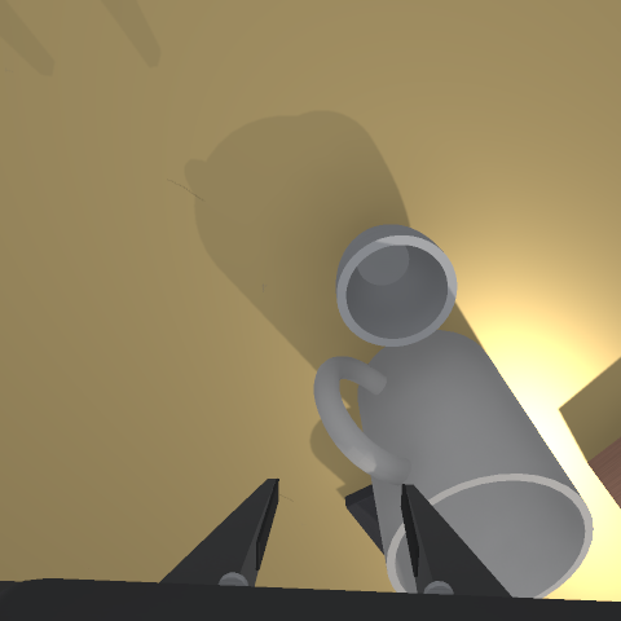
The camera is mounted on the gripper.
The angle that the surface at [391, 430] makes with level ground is 90°.
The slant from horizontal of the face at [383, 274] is 0°.
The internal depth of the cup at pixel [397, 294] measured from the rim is 4 cm.
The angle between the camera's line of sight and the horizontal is 64°.
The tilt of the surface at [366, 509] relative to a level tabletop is 0°.
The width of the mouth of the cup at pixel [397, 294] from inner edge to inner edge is 4 cm.
